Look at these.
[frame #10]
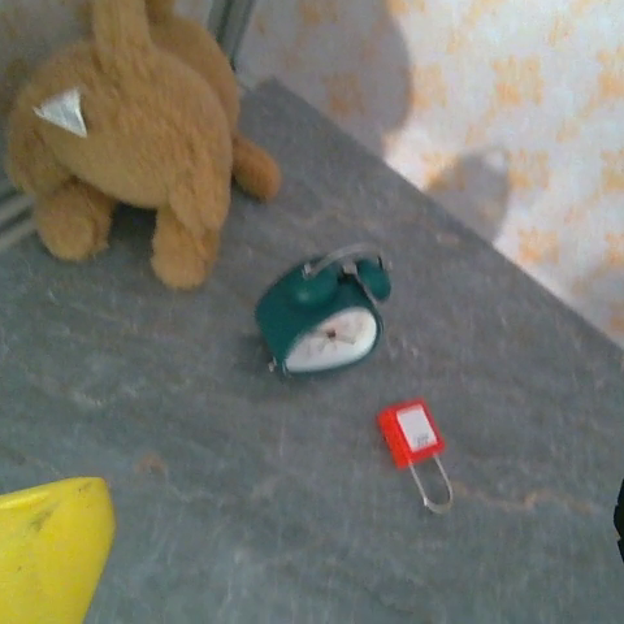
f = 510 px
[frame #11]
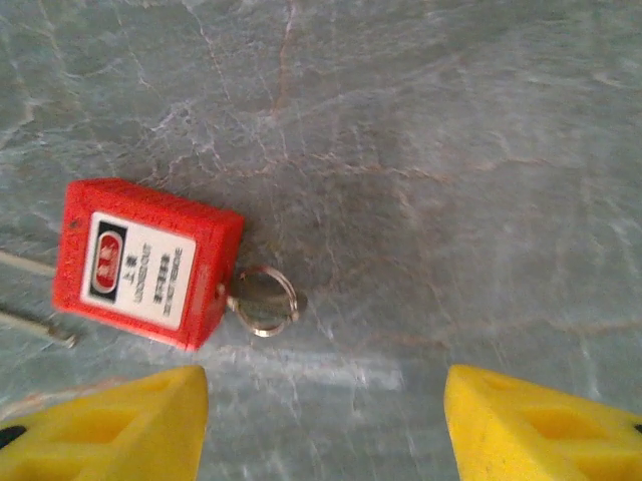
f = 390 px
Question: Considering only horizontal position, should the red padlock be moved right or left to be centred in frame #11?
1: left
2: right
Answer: 2

